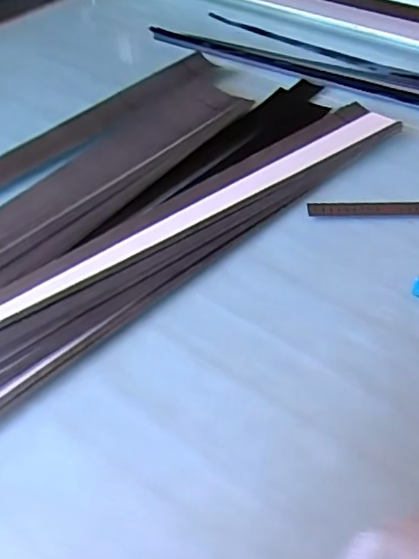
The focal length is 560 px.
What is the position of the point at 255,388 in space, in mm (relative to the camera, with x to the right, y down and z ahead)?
(45, 105, 542)

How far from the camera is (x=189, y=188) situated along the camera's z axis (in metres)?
0.731

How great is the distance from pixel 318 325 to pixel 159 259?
196 millimetres

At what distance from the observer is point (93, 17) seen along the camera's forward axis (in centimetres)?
160.8

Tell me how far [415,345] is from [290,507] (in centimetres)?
20.8

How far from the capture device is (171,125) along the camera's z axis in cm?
86.1

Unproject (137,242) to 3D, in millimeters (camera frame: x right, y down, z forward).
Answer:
(-85, -44, 661)

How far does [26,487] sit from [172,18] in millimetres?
1316

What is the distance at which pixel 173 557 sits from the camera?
17.59 inches

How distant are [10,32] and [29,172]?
46.1 cm

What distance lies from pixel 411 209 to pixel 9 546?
570 millimetres

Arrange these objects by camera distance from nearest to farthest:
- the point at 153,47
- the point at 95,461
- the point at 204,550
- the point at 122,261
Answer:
the point at 204,550, the point at 95,461, the point at 122,261, the point at 153,47

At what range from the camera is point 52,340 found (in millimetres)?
580

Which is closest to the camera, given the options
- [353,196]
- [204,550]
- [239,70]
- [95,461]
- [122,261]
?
[204,550]

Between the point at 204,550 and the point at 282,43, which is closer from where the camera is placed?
the point at 204,550

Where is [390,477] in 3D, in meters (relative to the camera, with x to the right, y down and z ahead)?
(0.154, 0.168, 0.476)

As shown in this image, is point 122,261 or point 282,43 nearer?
point 122,261

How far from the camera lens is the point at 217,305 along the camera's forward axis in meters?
0.613

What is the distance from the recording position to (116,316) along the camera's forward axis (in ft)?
1.963

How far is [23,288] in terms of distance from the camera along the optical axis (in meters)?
0.629

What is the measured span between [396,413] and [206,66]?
0.743 m

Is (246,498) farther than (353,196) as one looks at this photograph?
No

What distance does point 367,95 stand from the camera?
0.893 m
